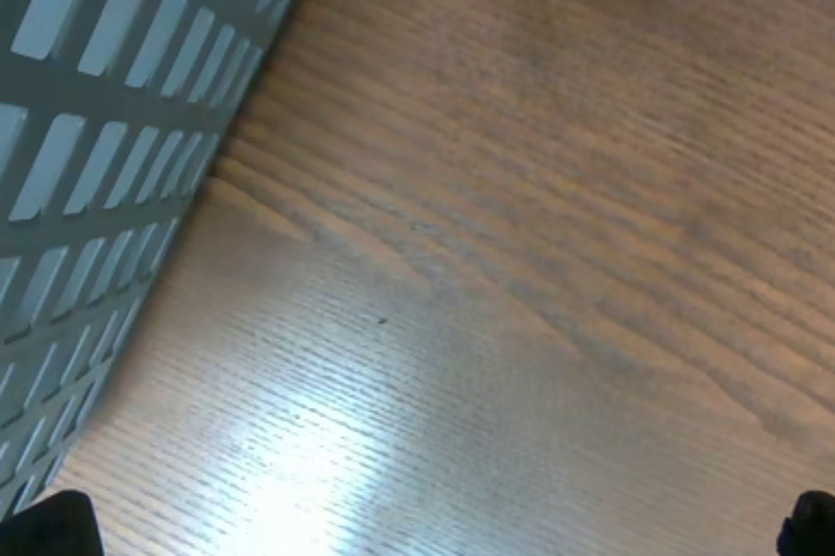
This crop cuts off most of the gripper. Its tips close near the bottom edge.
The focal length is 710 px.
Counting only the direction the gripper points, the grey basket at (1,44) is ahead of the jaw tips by 0.059 metres.
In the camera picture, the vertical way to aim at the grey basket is up.
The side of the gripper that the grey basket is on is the left.
